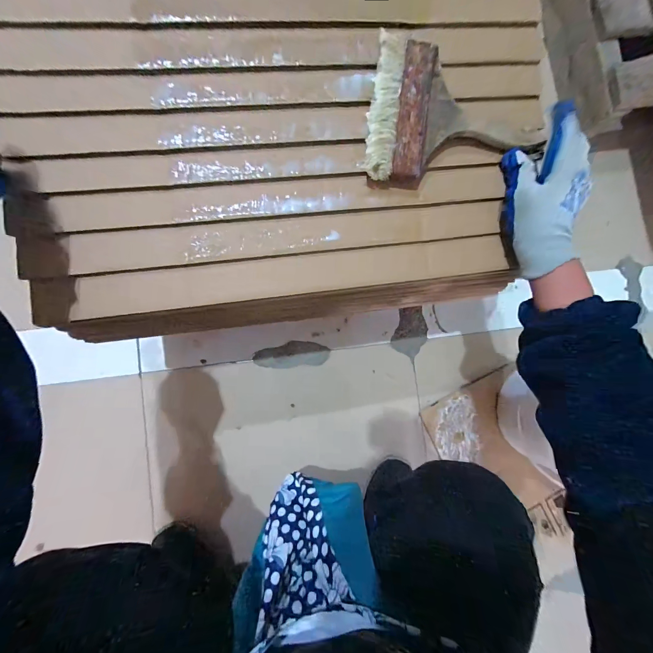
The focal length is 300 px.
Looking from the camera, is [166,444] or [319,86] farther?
[166,444]

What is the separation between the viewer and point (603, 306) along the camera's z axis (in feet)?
0.962

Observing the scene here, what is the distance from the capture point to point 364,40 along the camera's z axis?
30.3cm

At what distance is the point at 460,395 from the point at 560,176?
1.319ft

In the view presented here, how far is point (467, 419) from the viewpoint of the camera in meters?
0.575

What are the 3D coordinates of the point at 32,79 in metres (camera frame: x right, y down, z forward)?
(-0.267, -0.224, 0.274)

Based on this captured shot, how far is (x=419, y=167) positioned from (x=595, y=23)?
58.8 cm

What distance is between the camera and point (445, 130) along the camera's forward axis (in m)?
0.314

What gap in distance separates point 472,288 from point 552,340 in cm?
11.1

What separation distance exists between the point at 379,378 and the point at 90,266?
465 mm

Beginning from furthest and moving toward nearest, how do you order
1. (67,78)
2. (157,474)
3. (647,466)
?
(157,474) > (67,78) > (647,466)

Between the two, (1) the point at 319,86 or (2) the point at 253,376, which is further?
(2) the point at 253,376

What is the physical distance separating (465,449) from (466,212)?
43.9cm

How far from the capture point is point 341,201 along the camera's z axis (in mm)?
323

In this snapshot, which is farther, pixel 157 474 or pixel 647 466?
pixel 157 474

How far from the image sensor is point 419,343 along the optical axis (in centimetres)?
58.8

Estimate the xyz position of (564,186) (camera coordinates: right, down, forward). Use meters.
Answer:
(0.234, -0.137, 0.295)

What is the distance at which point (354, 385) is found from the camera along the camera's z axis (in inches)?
22.51

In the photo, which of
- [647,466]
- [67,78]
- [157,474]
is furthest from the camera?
[157,474]

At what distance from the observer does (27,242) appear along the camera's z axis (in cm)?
29.6

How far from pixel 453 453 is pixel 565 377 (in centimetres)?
32.9

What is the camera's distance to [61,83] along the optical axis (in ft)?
0.912

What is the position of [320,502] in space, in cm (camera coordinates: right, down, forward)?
(-0.7, 21.4, 36.7)
